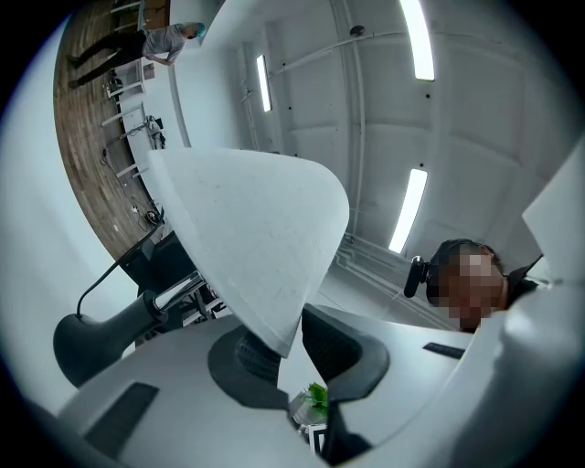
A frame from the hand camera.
1. Check if point (253, 110) is closer to camera than point (329, 111). (yes/no)
no
2. Check if point (326, 162) is closer to camera than point (411, 159). (yes/no)
no
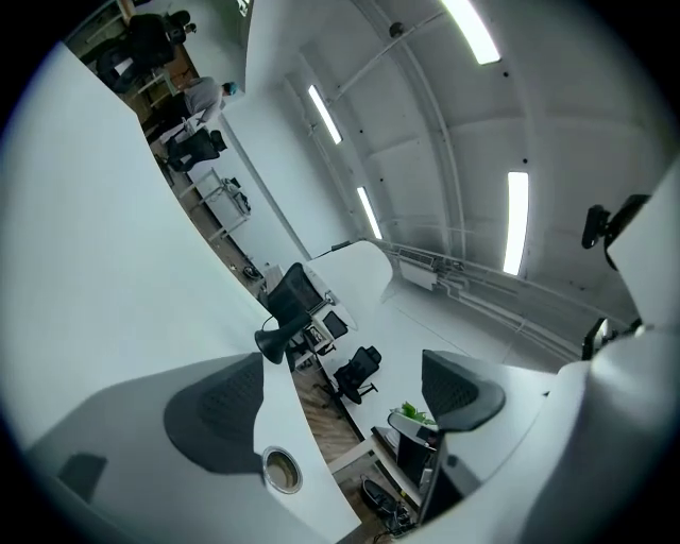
3. Check if point (439, 326) is closer to camera than point (205, 294). (yes/no)
no
4. Check if point (435, 328) is closer to camera than point (293, 284). (yes/no)
no
